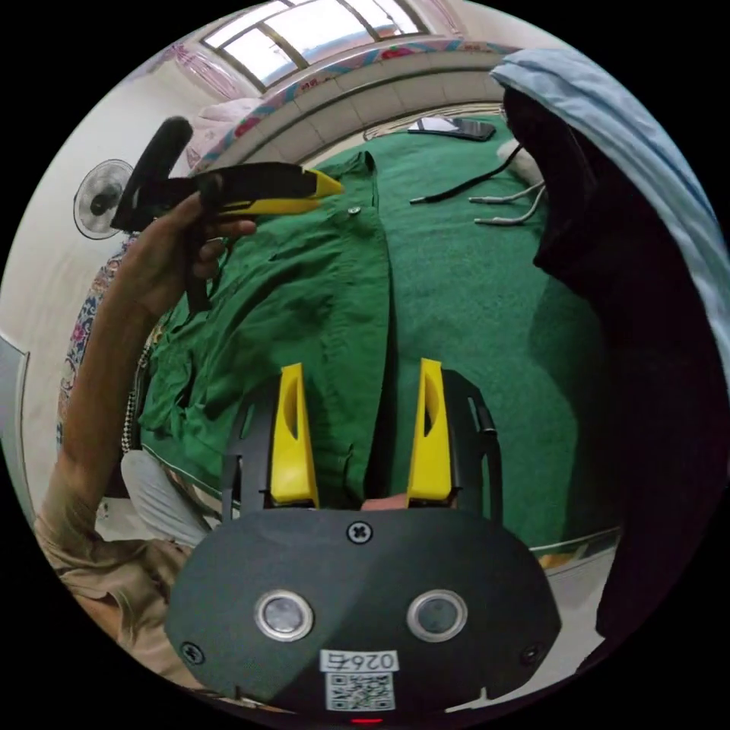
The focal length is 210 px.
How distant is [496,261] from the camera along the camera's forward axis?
176 millimetres

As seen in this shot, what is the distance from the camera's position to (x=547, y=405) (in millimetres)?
130

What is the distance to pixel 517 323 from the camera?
6.13 inches

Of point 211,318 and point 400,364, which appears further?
point 211,318

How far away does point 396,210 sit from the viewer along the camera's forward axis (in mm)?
250

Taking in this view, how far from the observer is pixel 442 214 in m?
0.22

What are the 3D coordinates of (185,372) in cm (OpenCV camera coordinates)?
(-41.0, 0.8, 37.5)

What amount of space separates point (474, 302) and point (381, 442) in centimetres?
15.2

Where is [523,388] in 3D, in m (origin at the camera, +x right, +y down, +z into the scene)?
(0.121, 0.015, 0.142)

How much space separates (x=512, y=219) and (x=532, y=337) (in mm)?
147

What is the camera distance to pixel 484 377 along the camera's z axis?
15.8 centimetres

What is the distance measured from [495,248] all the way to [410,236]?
0.10m

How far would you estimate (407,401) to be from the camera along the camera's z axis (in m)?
0.18

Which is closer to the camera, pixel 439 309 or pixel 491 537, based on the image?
pixel 491 537

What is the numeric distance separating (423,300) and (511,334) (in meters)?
0.09

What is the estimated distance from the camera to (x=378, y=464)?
0.569 feet

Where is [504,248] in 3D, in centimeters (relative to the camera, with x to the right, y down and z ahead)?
(14.1, -12.6, 17.6)

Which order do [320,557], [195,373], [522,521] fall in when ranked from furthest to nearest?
1. [195,373]
2. [522,521]
3. [320,557]

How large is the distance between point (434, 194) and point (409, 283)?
164 millimetres

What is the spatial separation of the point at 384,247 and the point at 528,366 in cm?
19.8

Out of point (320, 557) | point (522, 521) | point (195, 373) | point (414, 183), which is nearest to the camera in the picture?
point (320, 557)

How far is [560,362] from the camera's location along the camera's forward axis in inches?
5.19
